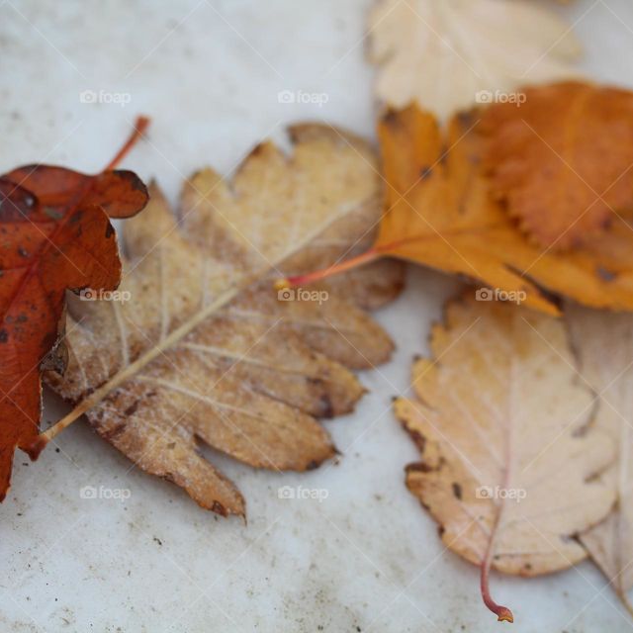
Input: how far away is the tan dried leaf at pixel [237, 320] from the camera in this shot
A: 23.2 cm B: 37.2 cm
Output: A
Input: Would the point at [405, 447] be more than 11 cm from the camera in this shot?
A: Yes B: No
Output: A
Input: farther from camera: the point at [241, 347] than the point at [417, 30]?
A: No B: Yes
Output: A
Input: Could you work out the distance between the point at [405, 447] and the tan dried leaf at pixel [237, 320]?
A: 2.9 cm B: 2.1 cm C: 5.8 cm D: 4.1 cm
Output: D
Input: Give the depth of the point at [329, 536] relative to the camera.
A: 9.1 cm B: 14.3 cm C: 22.6 cm D: 5.8 cm
Output: C
Input: Estimate the true distance between the point at [417, 30] and the point at [241, 347].
A: 16.9 cm B: 4.5 cm C: 2.3 cm D: 8.7 cm
Output: D
